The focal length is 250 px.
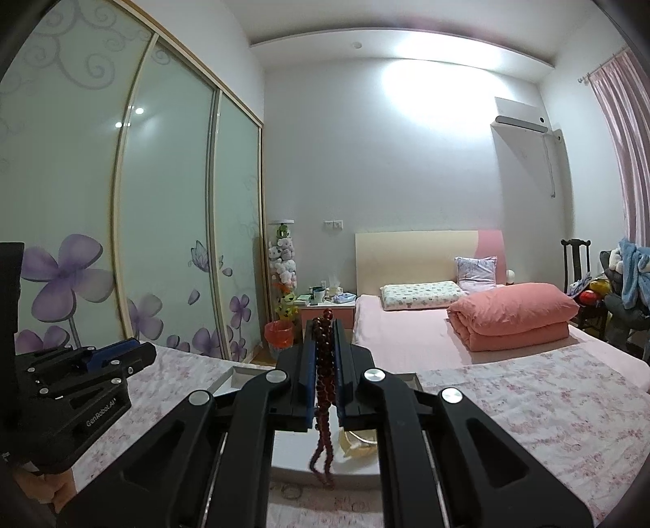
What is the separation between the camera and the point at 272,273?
7.307 ft

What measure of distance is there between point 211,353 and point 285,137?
6.871 ft

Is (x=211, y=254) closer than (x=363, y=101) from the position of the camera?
Yes

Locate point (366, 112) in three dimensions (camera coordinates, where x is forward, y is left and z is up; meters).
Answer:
(2.156, -0.418, 1.514)

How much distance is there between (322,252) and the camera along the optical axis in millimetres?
2331

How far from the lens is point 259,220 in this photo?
7.706 feet

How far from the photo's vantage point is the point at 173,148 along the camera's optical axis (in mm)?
1135

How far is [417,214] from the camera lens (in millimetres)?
2160

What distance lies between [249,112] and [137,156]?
4.740 ft

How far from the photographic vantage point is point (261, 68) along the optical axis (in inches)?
83.54

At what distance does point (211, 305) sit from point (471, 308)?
5.125 feet

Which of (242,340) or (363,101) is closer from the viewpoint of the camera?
(242,340)

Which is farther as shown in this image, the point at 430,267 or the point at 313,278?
the point at 313,278

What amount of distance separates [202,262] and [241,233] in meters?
0.550

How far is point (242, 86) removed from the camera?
177.5cm

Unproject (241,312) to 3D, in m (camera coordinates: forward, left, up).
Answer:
(1.917, 0.664, -0.390)

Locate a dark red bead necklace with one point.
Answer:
[323,378]

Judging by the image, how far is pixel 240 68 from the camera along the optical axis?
66.54 inches
